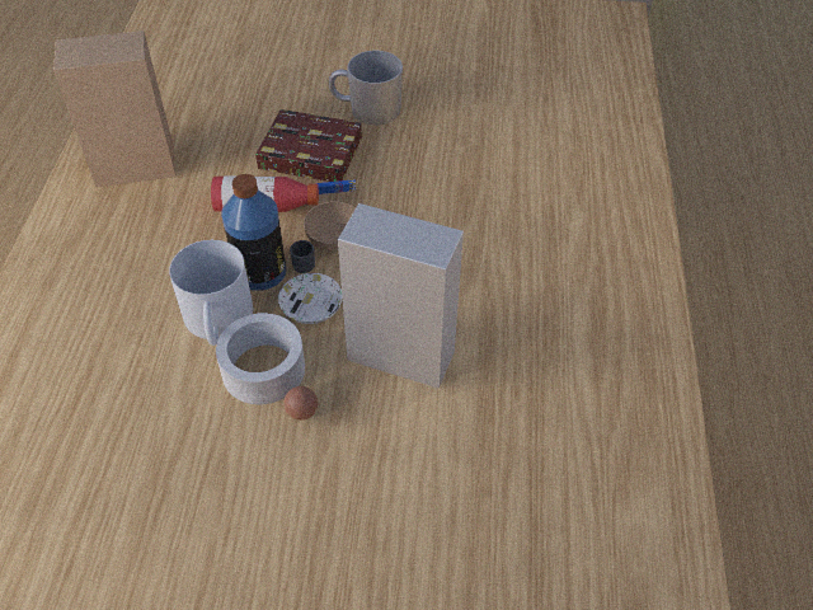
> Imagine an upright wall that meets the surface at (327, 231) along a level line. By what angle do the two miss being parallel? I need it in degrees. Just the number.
89
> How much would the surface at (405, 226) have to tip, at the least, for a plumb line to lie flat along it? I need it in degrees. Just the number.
90
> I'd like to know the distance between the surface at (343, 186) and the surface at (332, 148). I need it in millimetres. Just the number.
68
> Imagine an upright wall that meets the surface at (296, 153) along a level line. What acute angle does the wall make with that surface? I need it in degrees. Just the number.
90
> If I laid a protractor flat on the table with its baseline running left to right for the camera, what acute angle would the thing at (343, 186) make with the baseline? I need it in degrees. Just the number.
9
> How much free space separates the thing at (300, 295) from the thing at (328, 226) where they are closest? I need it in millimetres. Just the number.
45
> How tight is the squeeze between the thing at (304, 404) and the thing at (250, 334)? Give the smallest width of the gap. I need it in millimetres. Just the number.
10
